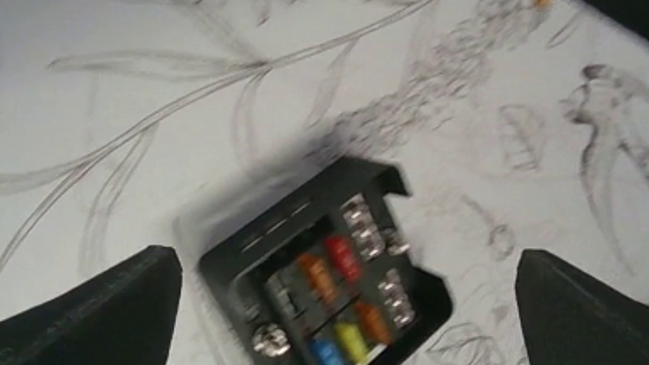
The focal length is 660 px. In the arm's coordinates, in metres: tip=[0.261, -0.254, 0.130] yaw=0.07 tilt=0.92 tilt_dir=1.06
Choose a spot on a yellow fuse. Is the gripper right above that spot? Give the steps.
Yellow fuse: pixel (354, 343)
Going straight down, the gripper lands at: (144, 191)
Error right in the picture ≈ 0.073 m
Error up in the picture ≈ -0.067 m
Picture right, in the arm's axes = (cos(yaw), sin(yaw)) = (cos(0.07), sin(0.07)) = (0.998, 0.070)
Picture up, in the arm's axes = (-sin(yaw), cos(yaw)) = (-0.070, 0.998)
Move = error right × picture right + error up × picture up = 0.073 × (0.998, 0.070) + (-0.067) × (-0.070, 0.998) = (0.078, -0.062) m
Target = tip + move = (0.261, -0.254) + (0.078, -0.062) = (0.339, -0.316) m
Distance to move = √(0.078² + (-0.062)²) = 0.100 m
Lined up (within 0.02 m)? 0.100 ≥ 0.02, so no
